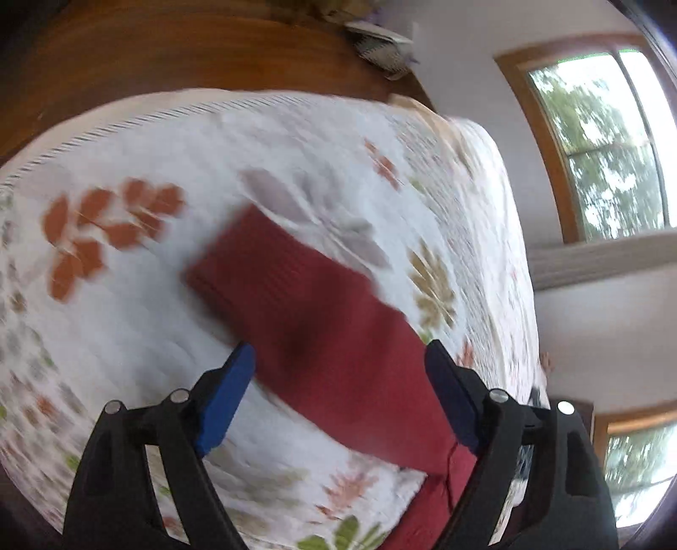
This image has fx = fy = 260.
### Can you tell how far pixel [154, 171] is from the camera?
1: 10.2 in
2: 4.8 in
2

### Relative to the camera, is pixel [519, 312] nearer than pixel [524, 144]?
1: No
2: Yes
2

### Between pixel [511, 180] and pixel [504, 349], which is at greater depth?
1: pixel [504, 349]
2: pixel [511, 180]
2

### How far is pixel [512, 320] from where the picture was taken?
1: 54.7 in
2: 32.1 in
2

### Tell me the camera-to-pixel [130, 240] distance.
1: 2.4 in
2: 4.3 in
2

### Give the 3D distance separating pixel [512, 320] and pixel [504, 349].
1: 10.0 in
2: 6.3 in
2

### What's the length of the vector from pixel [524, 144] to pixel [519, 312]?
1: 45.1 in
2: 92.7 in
1

